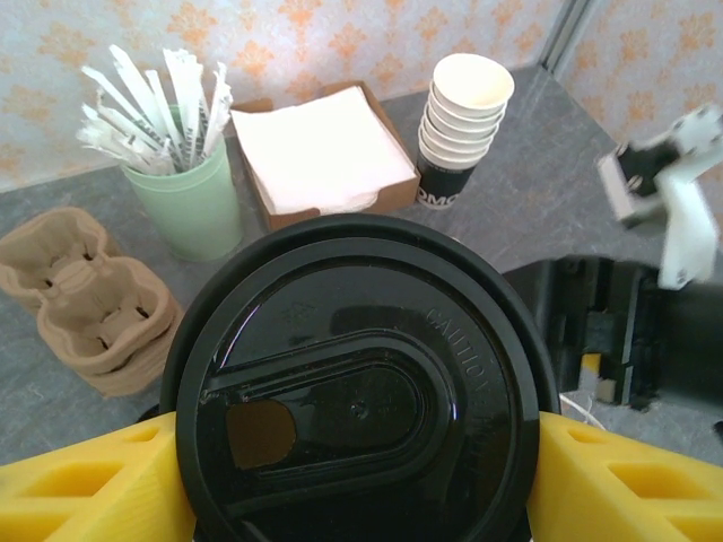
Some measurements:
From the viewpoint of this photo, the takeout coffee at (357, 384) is 9.1 cm away.
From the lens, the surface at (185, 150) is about 46.4 cm away.
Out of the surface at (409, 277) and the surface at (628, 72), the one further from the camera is the surface at (628, 72).
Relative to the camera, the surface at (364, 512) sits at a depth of 8.4 cm.
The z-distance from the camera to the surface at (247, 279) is 9.3 cm.
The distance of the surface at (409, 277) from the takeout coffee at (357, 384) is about 2.5 cm.
